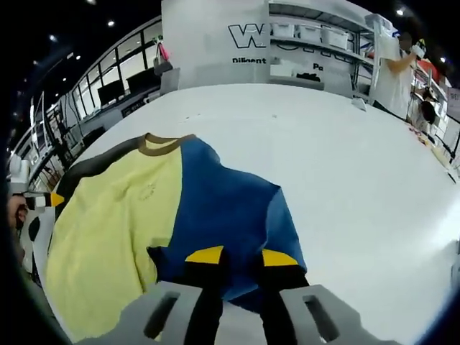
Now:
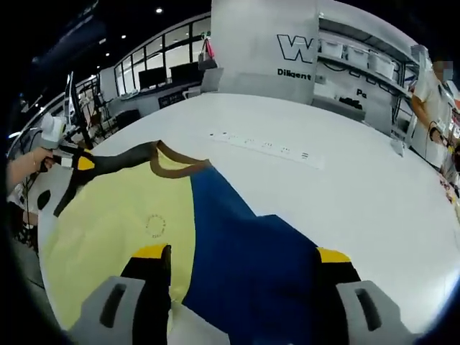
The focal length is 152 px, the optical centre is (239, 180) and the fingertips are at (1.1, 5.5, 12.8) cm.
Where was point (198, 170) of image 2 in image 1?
[185, 142]
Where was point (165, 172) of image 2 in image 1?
[155, 151]
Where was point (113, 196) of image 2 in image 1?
[108, 184]
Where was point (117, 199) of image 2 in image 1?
[114, 184]
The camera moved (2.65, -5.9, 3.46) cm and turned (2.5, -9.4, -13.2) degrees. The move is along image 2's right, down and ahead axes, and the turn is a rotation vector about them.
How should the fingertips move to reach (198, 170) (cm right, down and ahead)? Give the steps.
Match in image 1: (185, 142)
Lens distortion: too large to triangulate
Depth by eye ≈ 25.0 cm
Right of the camera ≈ -6.9 cm
Down from the camera ≈ -1.6 cm
From the fingertips = (right, down, depth) - fingertips = (-6.9, -1.6, 25.0) - (1.1, 5.5, 12.8) = (-8.0, -7.1, 12.2) cm
Between the fingers? no
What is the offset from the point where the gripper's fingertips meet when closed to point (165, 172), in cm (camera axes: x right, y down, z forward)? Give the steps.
Match in image 1: (155, 151)
Lens distortion: too large to triangulate
Depth by eye ≈ 24.7 cm
Right of the camera ≈ -13.0 cm
Down from the camera ≈ -1.3 cm
From the fingertips = (right, down, depth) - fingertips = (-13.0, -1.3, 24.7) - (1.1, 5.5, 12.8) = (-14.1, -6.8, 11.9) cm
Between the fingers? no
